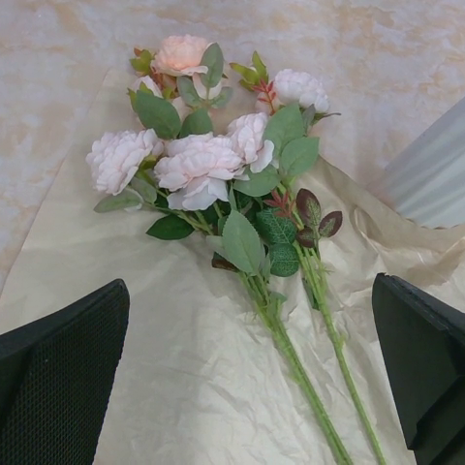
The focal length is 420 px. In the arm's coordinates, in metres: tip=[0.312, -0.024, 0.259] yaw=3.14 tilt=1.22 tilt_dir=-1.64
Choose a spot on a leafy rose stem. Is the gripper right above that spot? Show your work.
Leafy rose stem: pixel (313, 266)
Spot straight below the gripper: (208, 343)
Error right in the image ~ 0.095 m
Error up in the image ~ 0.070 m
Image right, in the arm's axes = (cos(yaw), sin(yaw)) = (cos(3.14), sin(3.14)) = (-1.000, 0.002)
Image up, in the arm's axes = (-sin(yaw), cos(yaw)) = (-0.002, -1.000)
Move = error right * image right + error up * image up = 0.095 * (-1.000, 0.002) + 0.070 * (-0.002, -1.000) = (-0.095, -0.070) m
Goal = tip + move = (0.312, -0.024) + (-0.095, -0.070) = (0.217, -0.094) m
Length of the move = sqrt((-0.095)**2 + (-0.070)**2) = 0.118 m
Lined up (within 0.02 m)? 0.118 >= 0.02, so no
